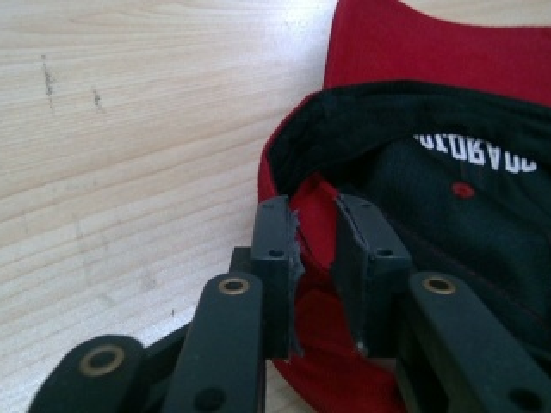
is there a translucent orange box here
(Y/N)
N
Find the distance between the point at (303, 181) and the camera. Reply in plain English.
It's roughly 16.0 cm from the lens.
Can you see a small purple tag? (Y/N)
N
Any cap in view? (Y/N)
Y
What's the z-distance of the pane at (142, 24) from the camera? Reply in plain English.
I can't find the pane in this picture.
